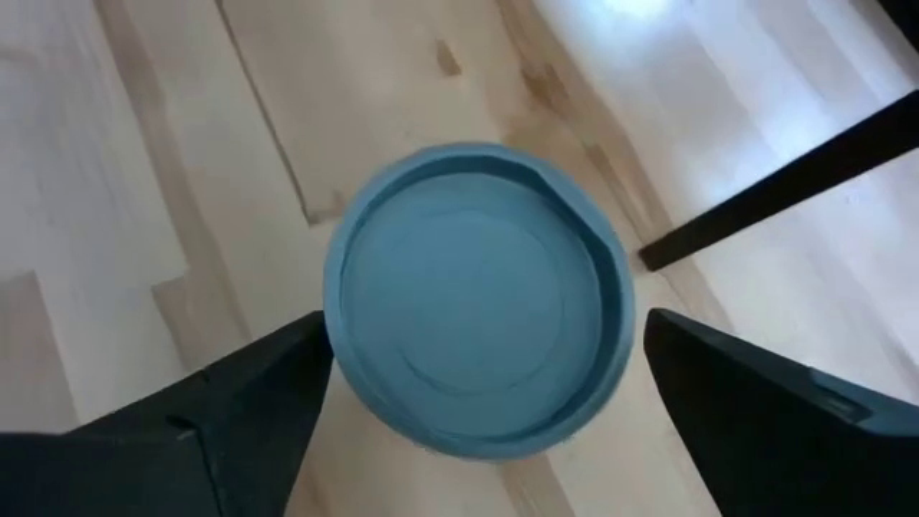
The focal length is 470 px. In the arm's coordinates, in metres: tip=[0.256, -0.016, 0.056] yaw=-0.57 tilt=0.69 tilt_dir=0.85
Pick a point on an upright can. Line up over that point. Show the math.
Upright can: pixel (477, 361)
Spot straight below the gripper: (502, 338)
Gap right in the picture ≈ -0.008 m
Gap up in the picture ≈ -0.006 m
Picture right, in the arm's axes = (cos(yaw), sin(yaw)) = (cos(-0.57), sin(-0.57)) = (0.842, -0.540)
Picture up, in the arm's axes = (-sin(yaw), cos(yaw)) = (0.540, 0.842)
Move = gap right × picture right + gap up × picture up = -0.008 × (0.842, -0.540) + (-0.006) × (0.540, 0.842) = (-0.010, -0.001) m
Goal = tip + move = (0.256, -0.016) + (-0.010, -0.001) = (0.246, -0.017) m
Distance to move = √((-0.010)² + (-0.001)²) = 0.010 m
Lined up already (within 0.02 m)? 0.010 < 0.02, so yes
